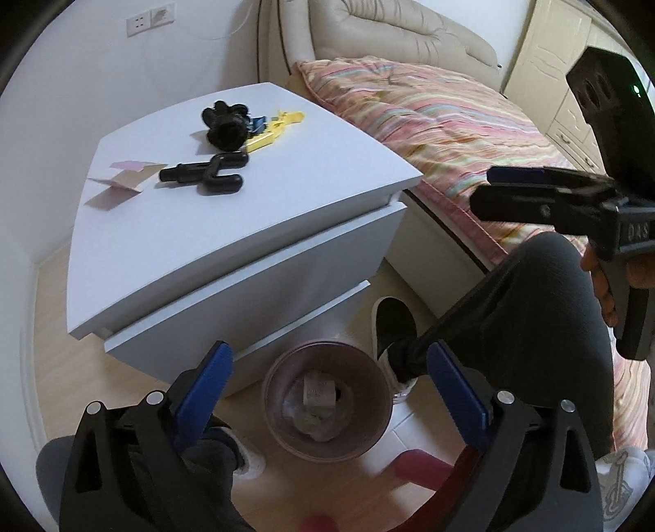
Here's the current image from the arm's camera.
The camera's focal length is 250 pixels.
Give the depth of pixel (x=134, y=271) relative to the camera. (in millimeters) Around 135 mm
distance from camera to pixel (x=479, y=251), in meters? Around 0.387 m
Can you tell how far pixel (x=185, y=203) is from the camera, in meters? Around 0.173 m
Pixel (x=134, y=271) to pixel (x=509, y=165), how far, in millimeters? Around 735 mm
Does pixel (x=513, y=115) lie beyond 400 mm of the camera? Yes
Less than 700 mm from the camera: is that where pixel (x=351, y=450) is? Yes
